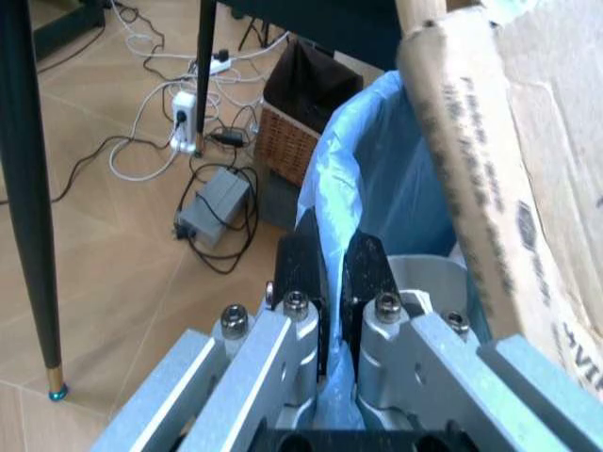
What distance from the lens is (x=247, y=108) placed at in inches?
58.13

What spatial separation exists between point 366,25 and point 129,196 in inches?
40.05

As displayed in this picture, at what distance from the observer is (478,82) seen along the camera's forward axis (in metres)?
0.089

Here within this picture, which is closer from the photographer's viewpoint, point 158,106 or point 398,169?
point 398,169

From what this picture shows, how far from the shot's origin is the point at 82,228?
0.912 m

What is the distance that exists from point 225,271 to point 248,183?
0.948ft

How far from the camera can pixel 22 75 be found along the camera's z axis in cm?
34.7

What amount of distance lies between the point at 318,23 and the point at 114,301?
2.715 ft

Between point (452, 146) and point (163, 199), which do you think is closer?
point (452, 146)

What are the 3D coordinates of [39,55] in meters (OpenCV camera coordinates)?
(-1.089, -0.545, 1.275)

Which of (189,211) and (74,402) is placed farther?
(189,211)

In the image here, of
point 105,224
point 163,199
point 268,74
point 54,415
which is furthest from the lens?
point 268,74

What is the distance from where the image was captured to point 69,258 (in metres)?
0.851

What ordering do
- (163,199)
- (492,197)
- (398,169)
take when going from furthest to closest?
(163,199)
(398,169)
(492,197)

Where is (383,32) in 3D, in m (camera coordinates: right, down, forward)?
(0.059, -0.101, 0.208)

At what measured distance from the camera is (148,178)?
108.6cm

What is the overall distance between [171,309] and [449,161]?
2.872 feet

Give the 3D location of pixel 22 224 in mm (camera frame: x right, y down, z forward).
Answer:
(-394, -4, 433)

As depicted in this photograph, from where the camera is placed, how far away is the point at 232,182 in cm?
111.0

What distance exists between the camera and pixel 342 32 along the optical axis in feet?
0.714

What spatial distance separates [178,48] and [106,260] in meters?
1.108

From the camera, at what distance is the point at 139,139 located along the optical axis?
46.42 inches

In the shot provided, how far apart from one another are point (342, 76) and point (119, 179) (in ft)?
2.884
